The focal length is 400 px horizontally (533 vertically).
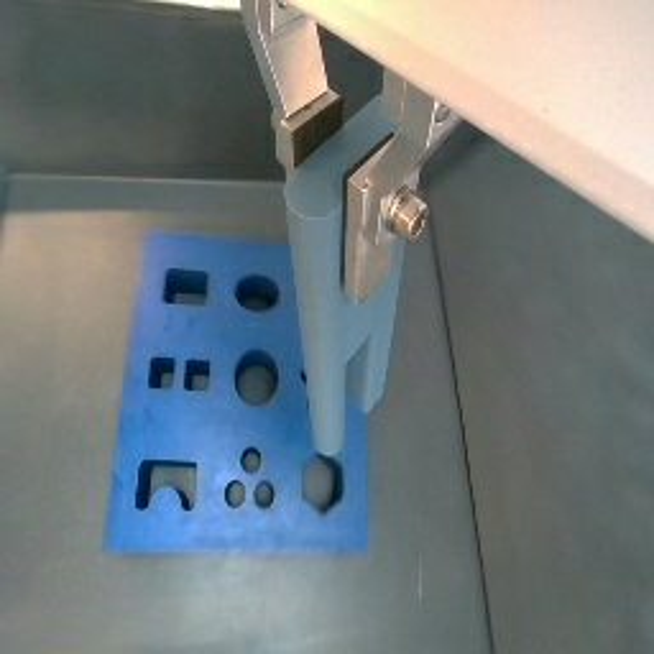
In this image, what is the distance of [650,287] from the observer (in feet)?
1.179

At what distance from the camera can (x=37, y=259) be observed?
42.9cm

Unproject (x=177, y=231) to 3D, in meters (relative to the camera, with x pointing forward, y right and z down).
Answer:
(0.463, -0.165, -0.084)

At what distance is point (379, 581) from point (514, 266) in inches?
11.53

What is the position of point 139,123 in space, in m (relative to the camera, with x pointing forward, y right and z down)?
(0.429, -0.195, -0.165)

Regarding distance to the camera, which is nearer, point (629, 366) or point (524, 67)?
point (524, 67)

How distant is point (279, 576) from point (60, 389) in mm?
263

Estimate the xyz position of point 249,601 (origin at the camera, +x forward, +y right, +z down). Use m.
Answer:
(0.382, -0.068, 0.199)

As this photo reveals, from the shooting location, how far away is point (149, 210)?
46.4 cm

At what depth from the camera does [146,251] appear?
1.310 feet

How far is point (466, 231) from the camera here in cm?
48.7

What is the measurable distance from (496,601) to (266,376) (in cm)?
29.4

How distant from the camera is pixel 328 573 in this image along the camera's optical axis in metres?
0.400

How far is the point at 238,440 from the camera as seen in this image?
0.369 metres

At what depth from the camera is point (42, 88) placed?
0.392 m

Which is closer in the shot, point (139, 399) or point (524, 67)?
point (524, 67)

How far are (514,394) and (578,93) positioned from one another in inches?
15.99

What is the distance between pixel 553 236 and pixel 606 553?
233 millimetres

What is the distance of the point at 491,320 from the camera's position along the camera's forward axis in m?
0.450

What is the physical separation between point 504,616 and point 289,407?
26.9 centimetres

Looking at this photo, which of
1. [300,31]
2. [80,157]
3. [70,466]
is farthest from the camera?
[80,157]

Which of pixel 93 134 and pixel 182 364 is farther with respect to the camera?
pixel 93 134

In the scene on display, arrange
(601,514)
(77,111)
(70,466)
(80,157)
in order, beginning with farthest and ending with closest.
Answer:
(80,157), (77,111), (70,466), (601,514)
